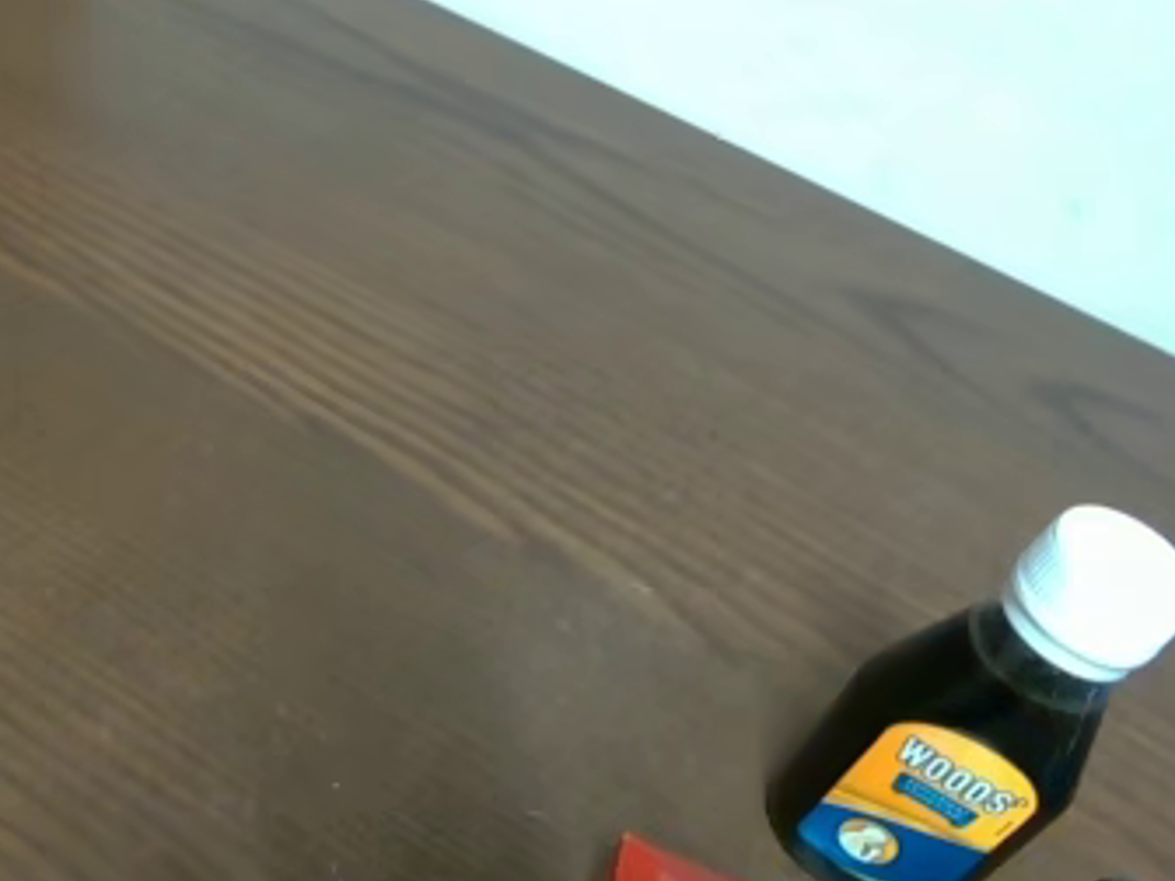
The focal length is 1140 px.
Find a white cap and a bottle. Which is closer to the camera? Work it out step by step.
White cap: pixel (1103, 592), depth ≈ 21.3 cm
Bottle: pixel (931, 774), depth ≈ 24.7 cm
Compare the depths: 21.3 < 24.7
Closer: white cap
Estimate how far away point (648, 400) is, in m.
0.411
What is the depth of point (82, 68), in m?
0.470
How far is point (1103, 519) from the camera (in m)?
0.223
